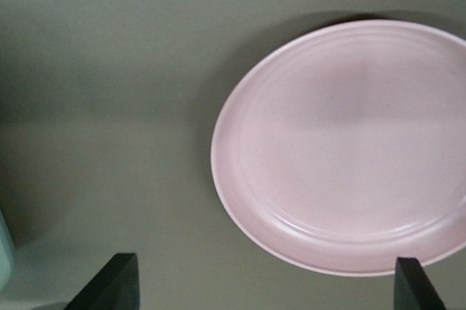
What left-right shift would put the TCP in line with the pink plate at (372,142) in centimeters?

6.3 cm to the right

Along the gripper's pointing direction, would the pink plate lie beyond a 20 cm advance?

no

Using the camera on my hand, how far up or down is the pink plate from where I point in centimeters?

3.3 cm up

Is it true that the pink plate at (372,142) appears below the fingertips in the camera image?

no

